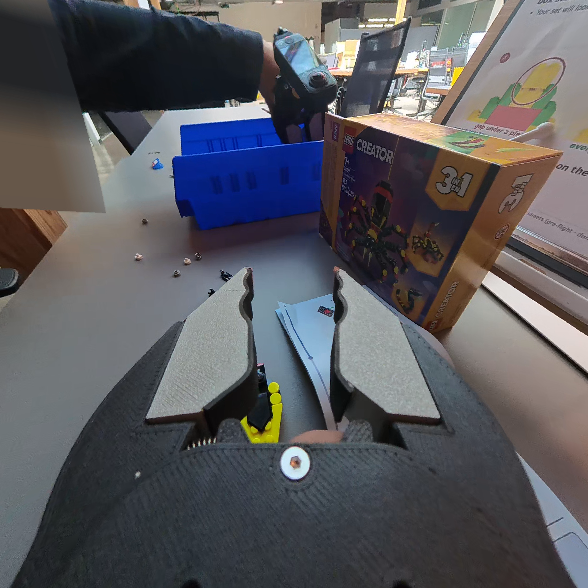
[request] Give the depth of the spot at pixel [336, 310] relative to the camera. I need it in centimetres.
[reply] The range from the camera to the spot at pixel [336, 310] is 11.1 centimetres.
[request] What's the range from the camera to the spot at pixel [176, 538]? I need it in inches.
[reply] From where the picture was taken, the spot at pixel [176, 538] is about 1.6 inches away.
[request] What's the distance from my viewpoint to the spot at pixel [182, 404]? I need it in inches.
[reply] The spot at pixel [182, 404] lies at roughly 2.5 inches from the camera.
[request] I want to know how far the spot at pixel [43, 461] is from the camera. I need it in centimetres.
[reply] Relative to the camera, the spot at pixel [43, 461] sits at a depth of 15.5 centimetres.
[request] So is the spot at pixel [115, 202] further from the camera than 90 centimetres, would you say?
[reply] No
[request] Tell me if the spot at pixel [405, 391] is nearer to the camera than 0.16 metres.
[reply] Yes
